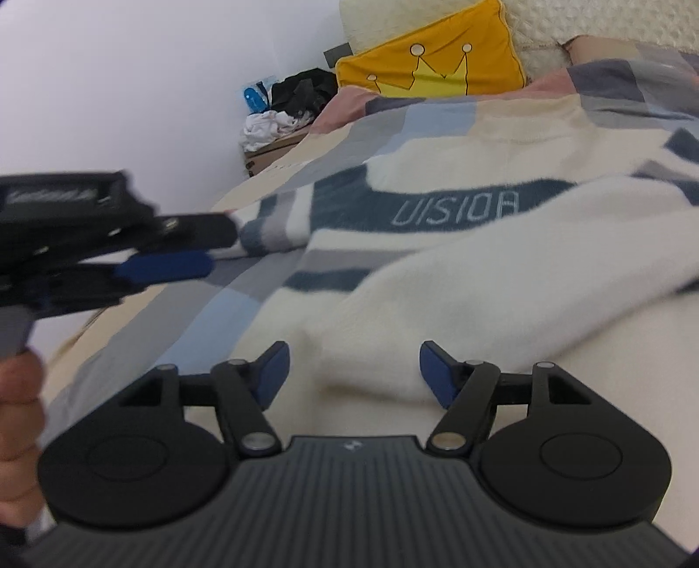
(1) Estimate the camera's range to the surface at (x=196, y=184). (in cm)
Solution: About 113.7 cm
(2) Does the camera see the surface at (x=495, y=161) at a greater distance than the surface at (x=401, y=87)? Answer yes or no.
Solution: No
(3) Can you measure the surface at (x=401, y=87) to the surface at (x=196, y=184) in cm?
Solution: About 84.2 cm
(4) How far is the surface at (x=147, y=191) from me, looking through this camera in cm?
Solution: About 98.7 cm
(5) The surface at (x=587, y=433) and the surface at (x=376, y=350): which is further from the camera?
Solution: The surface at (x=376, y=350)
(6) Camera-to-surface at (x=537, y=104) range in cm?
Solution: About 54.2 cm
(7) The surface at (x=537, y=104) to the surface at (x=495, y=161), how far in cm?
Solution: About 35.4 cm
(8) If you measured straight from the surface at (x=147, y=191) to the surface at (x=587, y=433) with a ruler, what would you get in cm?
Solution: About 129.0 cm
